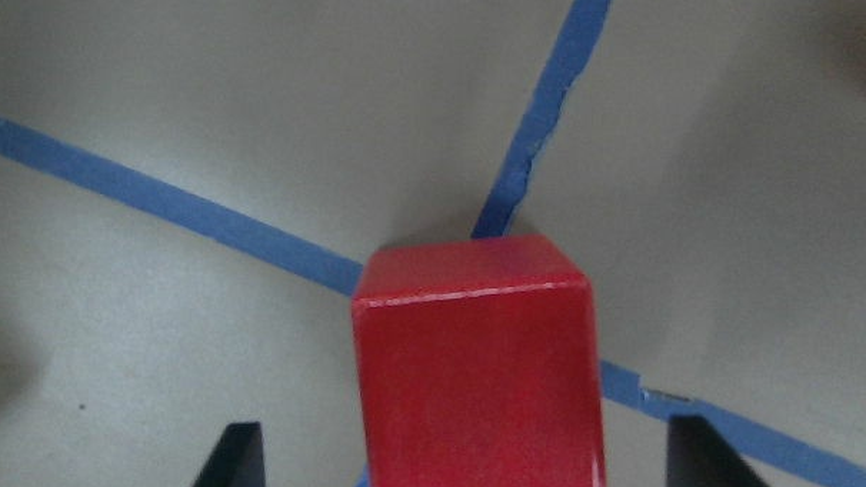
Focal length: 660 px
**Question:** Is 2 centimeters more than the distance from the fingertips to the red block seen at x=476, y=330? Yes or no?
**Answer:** No.

